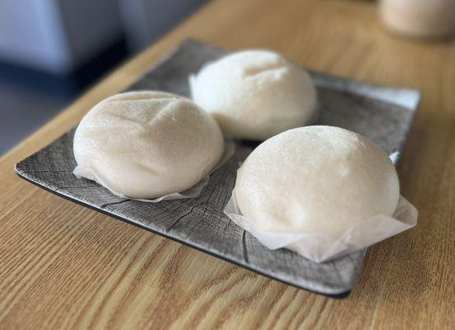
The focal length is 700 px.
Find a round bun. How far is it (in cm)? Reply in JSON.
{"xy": [315, 182], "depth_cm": 38.3}
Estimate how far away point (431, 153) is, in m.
0.501
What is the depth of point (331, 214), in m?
0.376
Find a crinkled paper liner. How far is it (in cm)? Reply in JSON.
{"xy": [327, 242], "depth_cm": 37.6}
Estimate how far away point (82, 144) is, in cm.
42.4
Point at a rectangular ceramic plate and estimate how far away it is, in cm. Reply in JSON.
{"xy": [207, 209], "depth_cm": 42.1}
